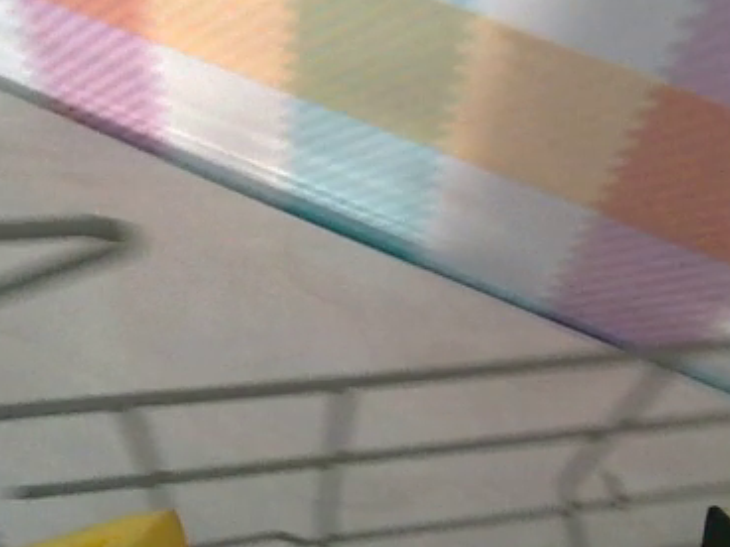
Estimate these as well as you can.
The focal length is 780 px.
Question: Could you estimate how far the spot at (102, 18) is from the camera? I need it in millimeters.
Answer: ~441 millimetres

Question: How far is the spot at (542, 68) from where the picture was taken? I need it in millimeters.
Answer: ~344 millimetres

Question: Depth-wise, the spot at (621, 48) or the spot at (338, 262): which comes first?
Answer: The spot at (621, 48)

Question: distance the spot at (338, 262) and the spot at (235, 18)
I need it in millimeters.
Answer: ~146 millimetres

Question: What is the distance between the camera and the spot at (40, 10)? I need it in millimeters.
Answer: ~459 millimetres

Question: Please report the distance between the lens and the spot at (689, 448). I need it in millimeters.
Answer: ~408 millimetres

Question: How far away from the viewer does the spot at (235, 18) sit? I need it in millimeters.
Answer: ~401 millimetres

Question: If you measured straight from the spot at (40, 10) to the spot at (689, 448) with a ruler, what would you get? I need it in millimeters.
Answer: ~439 millimetres

